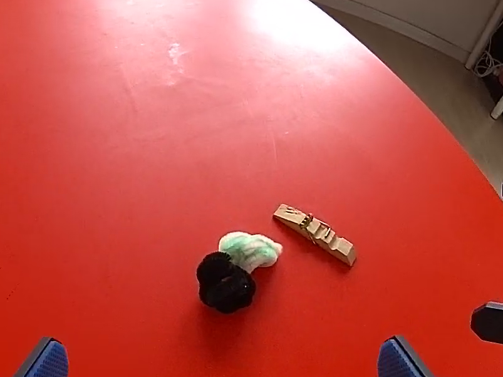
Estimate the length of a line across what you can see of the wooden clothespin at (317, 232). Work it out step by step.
Actual span ≈ 5.9 cm
Opposite edges: (278, 207), (355, 257)
Span in pixels = √((355 - 278)² + (257 - 207)²) = 92 px
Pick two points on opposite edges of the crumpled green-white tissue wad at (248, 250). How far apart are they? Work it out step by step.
Actual span ≈ 3.3 cm
Opposite edges: (222, 237), (274, 263)
Span in pixels = √((274 - 222)² + (263 - 237)²) = 58 px
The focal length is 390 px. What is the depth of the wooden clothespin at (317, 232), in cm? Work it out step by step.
Depth = focal length · actual span / span in pixels = 390 · 5.9 / 92 = 25.0 cm
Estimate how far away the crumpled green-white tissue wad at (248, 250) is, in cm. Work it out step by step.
Depth = focal length · actual span / span in pixels = 390 · 3.3 / 58 = 22.2 cm
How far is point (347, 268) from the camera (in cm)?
23.4
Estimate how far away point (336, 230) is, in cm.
24.9
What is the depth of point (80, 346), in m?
0.18
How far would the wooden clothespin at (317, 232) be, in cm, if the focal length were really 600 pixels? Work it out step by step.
Depth = focal length · actual span / span in pixels = 600 · 5.9 / 92 = 38.5 cm
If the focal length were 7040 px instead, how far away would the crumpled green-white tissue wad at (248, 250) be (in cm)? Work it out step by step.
Depth = focal length · actual span / span in pixels = 7040 · 3.3 / 58 = 400.6 cm
